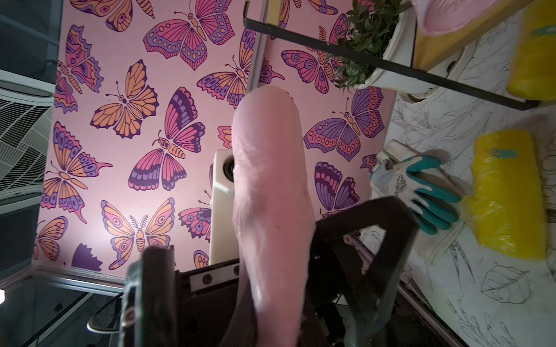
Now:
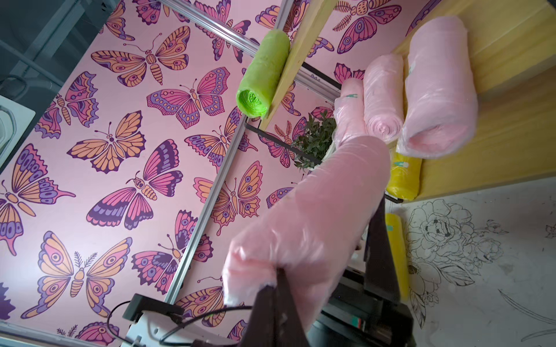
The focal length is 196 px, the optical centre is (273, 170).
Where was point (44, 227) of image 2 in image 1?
[98, 197]
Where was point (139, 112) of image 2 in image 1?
[141, 61]
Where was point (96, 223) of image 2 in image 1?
[138, 189]
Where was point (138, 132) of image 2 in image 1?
[147, 86]
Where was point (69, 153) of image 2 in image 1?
[91, 124]
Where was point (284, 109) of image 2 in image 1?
[313, 9]
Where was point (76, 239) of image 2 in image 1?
[127, 204]
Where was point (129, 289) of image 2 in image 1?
[184, 242]
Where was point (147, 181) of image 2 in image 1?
[171, 140]
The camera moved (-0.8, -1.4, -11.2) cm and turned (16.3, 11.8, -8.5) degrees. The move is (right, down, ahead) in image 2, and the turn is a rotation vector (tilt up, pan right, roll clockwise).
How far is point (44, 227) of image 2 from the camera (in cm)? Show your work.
In image 1: (98, 197)
Lens distortion: small
Without the rotation = (98, 197) rotated by (-16.3, -11.8, 8.5) degrees = (-20, 233)
Parallax in x = -20 - 44 = -64 px
Pixels from centre = -20 - 273 = -293 px
Depth = (focal length * move right - pixels from centre * move ahead) / parallax = (196 * (-0.8) - (-293) * (-11.2)) / (-64) = (-156.8 - 3281.6) / (-64) = -3438.4 / (-64) = 53.7 cm
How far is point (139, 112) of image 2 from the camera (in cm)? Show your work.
In image 1: (141, 61)
Lens distortion: small, but non-square pixels can throw off triangulation
Depth by eye ≈ 64.7 cm
